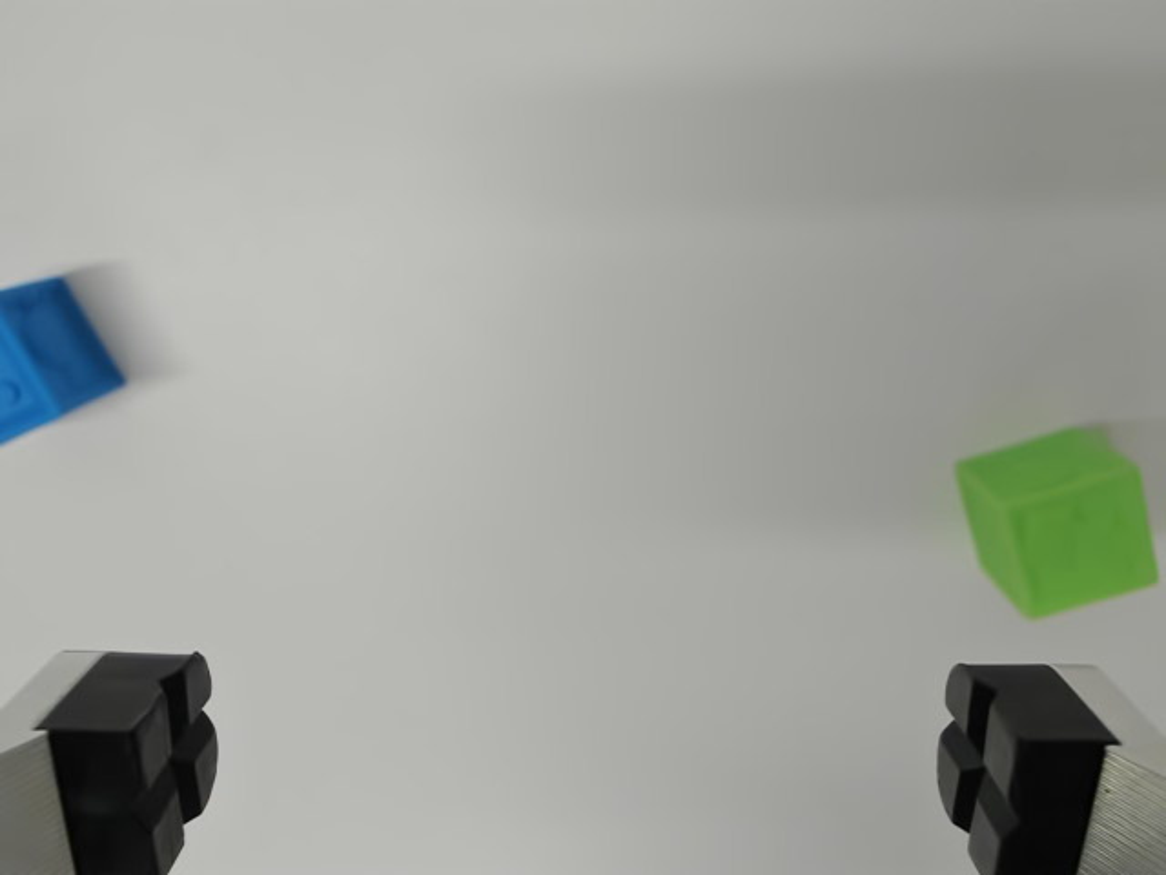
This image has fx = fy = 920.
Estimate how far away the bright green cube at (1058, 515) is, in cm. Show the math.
Physical size ≈ 7.1 cm
Endpoints: (1037, 440), (1084, 603)
Size in the image = √((1084 - 1037)² + (603 - 440)²) = 170 px
Distance from the camera = focal length · physical size / size in the image = 920 · 7.1 / 170 = 38.4 cm
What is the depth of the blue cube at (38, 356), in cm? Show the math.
Physical size ≈ 5.5 cm
Endpoints: (9, 288), (63, 414)
Size in the image = √((63 - 9)² + (414 - 288)²) = 137 px
Distance from the camera = focal length · physical size / size in the image = 920 · 5.5 / 137 = 36.9 cm
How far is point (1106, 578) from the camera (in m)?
0.362
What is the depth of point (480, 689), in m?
0.455
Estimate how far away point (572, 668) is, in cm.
45.0
